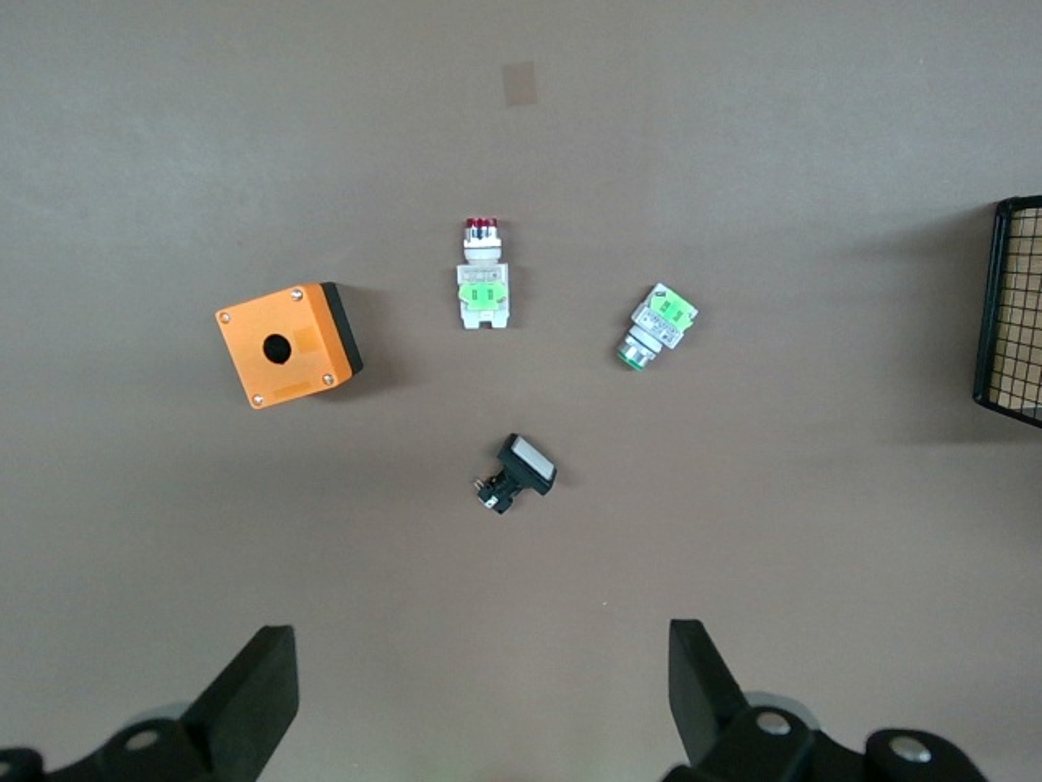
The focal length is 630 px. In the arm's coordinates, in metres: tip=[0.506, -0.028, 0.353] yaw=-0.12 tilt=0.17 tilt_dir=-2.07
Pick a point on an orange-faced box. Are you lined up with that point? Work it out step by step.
Orange-faced box: pixel (290, 341)
Going straight down, the gripper lands at: (541, 365)
Gap right in the picture ≈ -0.177 m
Gap up in the picture ≈ 0.032 m
Picture right, in the arm's axes = (cos(yaw), sin(yaw)) = (cos(-0.12), sin(-0.12)) = (0.993, -0.120)
Picture up, in the arm's axes = (-sin(yaw), cos(yaw)) = (0.120, 0.993)
Move = gap right × picture right + gap up × picture up = -0.177 × (0.993, -0.120) + 0.032 × (0.120, 0.993) = (-0.172, 0.053) m
Target = tip + move = (0.506, -0.028) + (-0.172, 0.053) = (0.334, 0.025) m
Length of the move = √((-0.172)² + 0.053²) = 0.180 m
Lined up (within 0.02 m)? 0.180 ≥ 0.02, so no
